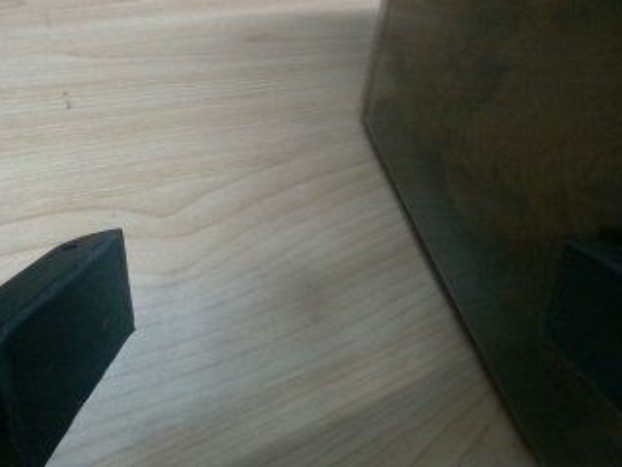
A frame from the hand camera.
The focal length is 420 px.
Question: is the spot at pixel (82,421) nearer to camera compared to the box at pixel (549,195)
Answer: no

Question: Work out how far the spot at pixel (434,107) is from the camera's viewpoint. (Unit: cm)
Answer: About 14.3 cm.

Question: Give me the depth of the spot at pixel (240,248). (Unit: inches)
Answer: Somewhere near 6.1 in.

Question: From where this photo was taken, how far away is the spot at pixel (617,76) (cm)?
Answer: Approximately 7.7 cm.

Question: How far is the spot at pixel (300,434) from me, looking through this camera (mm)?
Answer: About 121 mm.

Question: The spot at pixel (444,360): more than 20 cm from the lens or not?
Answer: no

